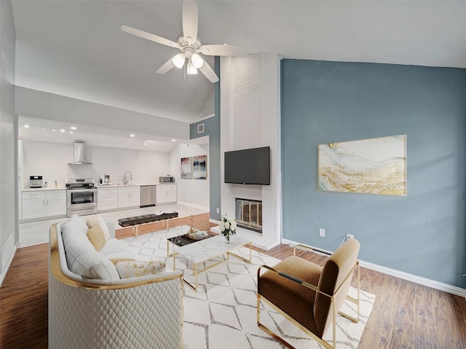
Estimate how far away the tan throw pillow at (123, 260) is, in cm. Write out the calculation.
Edge pixels: (110, 260), (135, 260)
True size ≈ 25.9 cm
Size in pixels = 135 - 110 = 25 px
Focal length ≈ 190 px
Depth = focal length · true size / size in pixels = 190 · 25.9 / 25 = 196.8 cm
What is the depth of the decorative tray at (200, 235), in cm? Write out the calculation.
Edge pixels: (188, 237), (209, 233)
True size ≈ 33.8 cm
Size in pixels = √((209 - 188)² + (237 - 233)²) = 21 px
Depth = focal length · true size / size in pixels = 190 · 33.8 / 21 = 305.8 cm
